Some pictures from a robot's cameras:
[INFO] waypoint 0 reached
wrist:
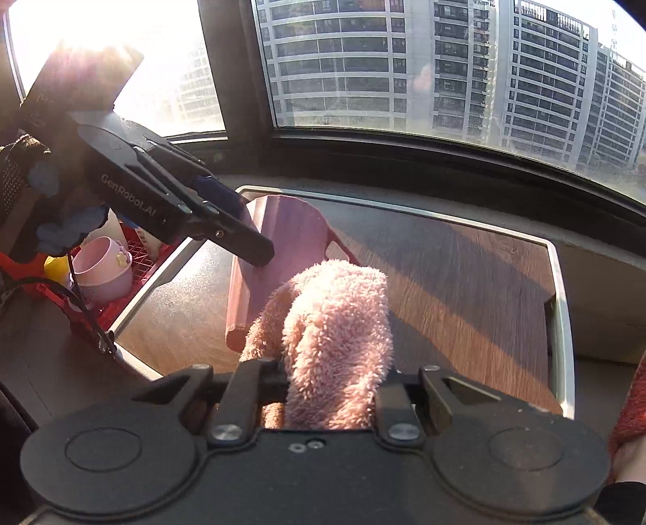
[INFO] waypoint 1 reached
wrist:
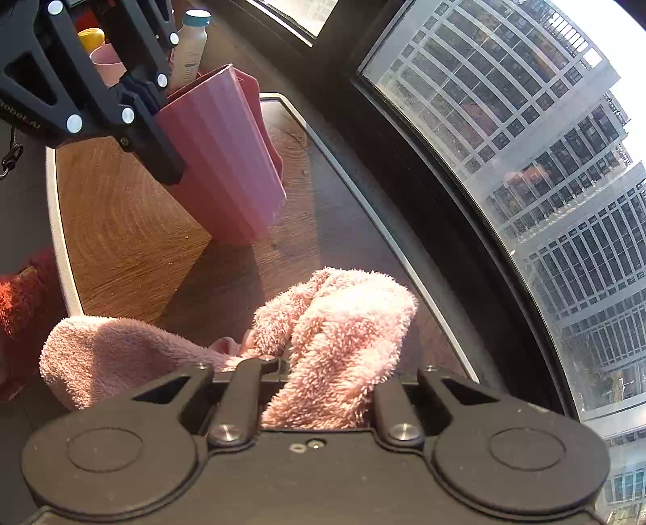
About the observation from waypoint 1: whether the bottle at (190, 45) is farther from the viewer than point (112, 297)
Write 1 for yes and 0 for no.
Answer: 1
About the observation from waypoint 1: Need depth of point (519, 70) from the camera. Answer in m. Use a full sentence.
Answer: The camera is separated from point (519, 70) by 0.204 meters.
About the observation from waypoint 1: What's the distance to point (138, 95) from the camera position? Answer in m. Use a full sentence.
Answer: The estimated depth of point (138, 95) from the camera is 0.084 meters.
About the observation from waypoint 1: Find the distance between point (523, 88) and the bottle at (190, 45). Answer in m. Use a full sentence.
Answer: The distance separating point (523, 88) and the bottle at (190, 45) is roughly 0.417 meters.
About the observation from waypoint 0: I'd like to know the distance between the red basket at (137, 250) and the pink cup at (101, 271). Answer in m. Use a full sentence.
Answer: The segment joining the red basket at (137, 250) and the pink cup at (101, 271) has a length of 0.139 meters.
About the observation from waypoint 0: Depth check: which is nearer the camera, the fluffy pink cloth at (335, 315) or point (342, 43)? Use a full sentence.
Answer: When the fluffy pink cloth at (335, 315) and point (342, 43) are compared by distance to the camera, the closer is the fluffy pink cloth at (335, 315).
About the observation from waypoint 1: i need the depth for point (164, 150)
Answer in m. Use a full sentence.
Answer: Point (164, 150) sits 0.105 meters from the camera.
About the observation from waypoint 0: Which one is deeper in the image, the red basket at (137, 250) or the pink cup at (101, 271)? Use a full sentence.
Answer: Seen from the camera, of the pink cup at (101, 271) and the red basket at (137, 250) the further one is the red basket.
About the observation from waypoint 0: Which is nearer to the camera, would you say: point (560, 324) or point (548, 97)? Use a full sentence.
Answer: For point (560, 324) versus point (548, 97), closer to the camera is point (560, 324).
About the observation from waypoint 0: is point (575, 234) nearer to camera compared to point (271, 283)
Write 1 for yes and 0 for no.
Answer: 0
